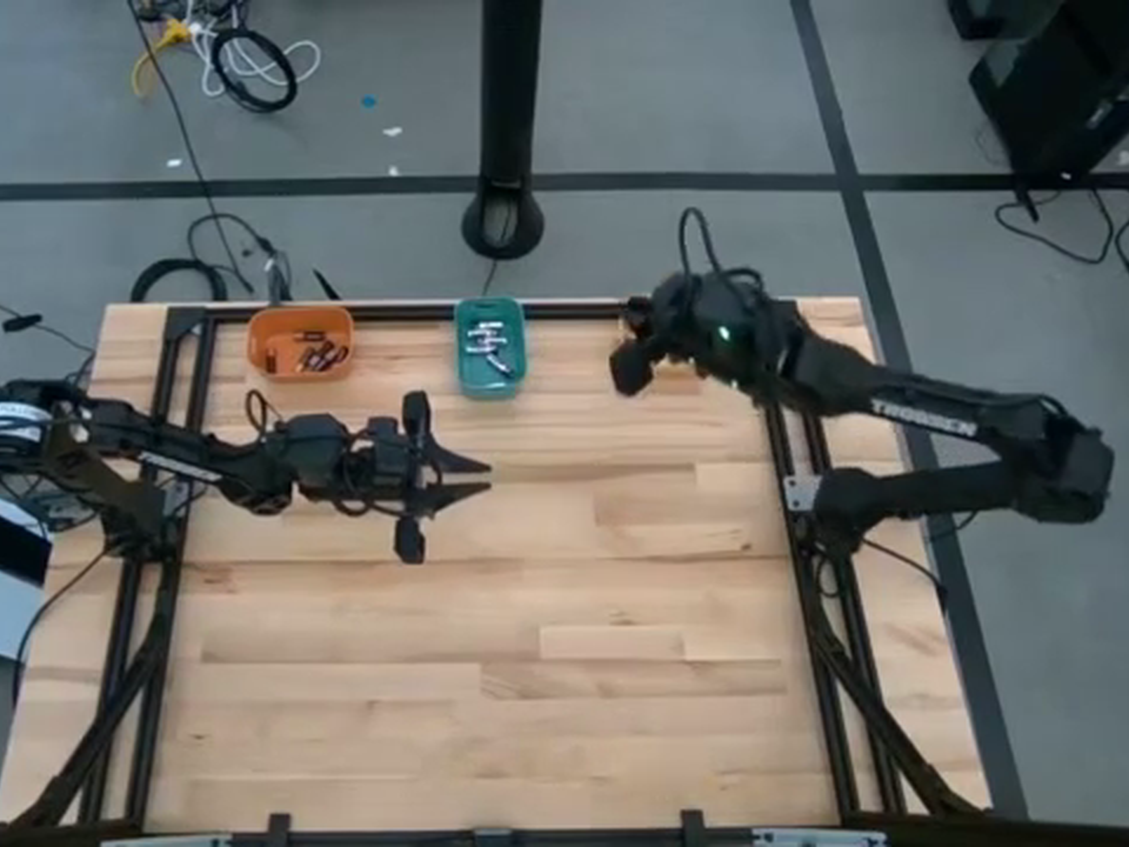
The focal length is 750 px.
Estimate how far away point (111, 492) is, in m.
0.842
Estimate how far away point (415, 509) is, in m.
0.806
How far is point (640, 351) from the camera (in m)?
0.843
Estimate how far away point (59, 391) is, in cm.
71.6
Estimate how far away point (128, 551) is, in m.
0.934
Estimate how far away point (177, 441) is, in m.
0.747
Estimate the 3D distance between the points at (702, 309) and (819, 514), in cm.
31.2
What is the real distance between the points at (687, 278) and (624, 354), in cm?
10.6
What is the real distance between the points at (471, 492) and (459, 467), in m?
0.034
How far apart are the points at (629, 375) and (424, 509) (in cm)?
27.3
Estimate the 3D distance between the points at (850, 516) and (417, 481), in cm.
52.0
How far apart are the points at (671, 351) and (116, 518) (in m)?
0.676
